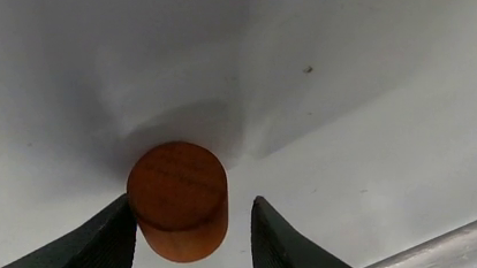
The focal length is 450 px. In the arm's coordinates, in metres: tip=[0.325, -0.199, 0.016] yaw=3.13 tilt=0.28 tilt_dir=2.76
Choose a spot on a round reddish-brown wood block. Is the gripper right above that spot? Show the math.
Round reddish-brown wood block: pixel (176, 186)
Spot straight below the gripper: (191, 200)
Gap right in the picture ≈ -0.004 m
Gap up in the picture ≈ 0.016 m
Picture right, in the arm's axes = (cos(yaw), sin(yaw)) = (cos(3.13), sin(3.13)) = (-1.000, 0.012)
Picture up, in the arm's axes = (-sin(yaw), cos(yaw)) = (-0.012, -1.000)
Move = gap right × picture right + gap up × picture up = -0.004 × (-1.000, 0.012) + 0.016 × (-0.012, -1.000) = (0.004, -0.016) m
New position = tip + move = (0.325, -0.199) + (0.004, -0.016) = (0.329, -0.215) m
Distance to move = √(0.004² + (-0.016)²) = 0.016 m
Lined up (within 0.02 m)? 0.016 < 0.02, so yes
